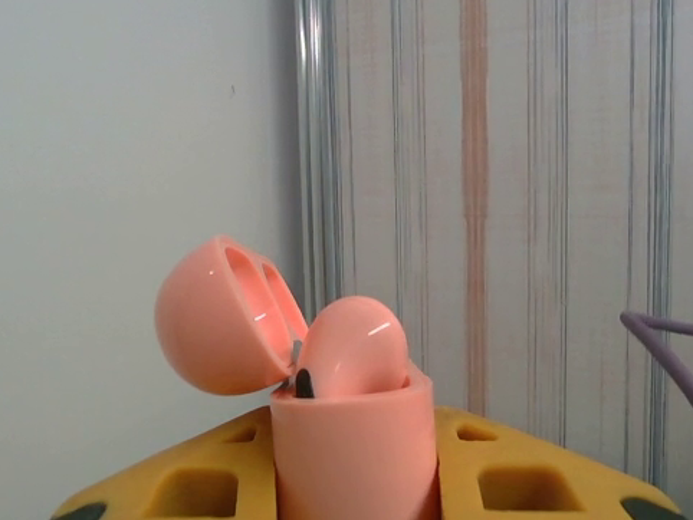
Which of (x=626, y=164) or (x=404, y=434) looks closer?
(x=404, y=434)

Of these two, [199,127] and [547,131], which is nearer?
[547,131]

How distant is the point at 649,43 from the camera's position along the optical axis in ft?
2.076

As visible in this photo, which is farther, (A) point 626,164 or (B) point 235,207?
(B) point 235,207

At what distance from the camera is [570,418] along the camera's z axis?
0.749m

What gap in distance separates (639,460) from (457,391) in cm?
24.5

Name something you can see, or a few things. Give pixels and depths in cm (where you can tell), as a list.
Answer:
- open pink case (352, 477): 6.5 cm
- tipped-back lid (223, 319)

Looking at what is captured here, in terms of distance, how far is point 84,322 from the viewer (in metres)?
0.635

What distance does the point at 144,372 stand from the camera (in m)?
0.712

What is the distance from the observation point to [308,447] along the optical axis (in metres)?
0.066

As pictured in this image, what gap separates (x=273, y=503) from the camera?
2.70 inches

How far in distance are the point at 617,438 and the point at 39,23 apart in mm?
826

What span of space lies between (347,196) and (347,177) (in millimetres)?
29

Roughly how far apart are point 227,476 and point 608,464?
0.784 metres

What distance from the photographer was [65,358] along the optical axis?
620 mm

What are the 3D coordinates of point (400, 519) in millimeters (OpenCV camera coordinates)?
(6, 30, 66)

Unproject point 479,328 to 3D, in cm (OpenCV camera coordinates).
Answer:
(18.8, 9.5, 79.7)

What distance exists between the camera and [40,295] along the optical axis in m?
0.591
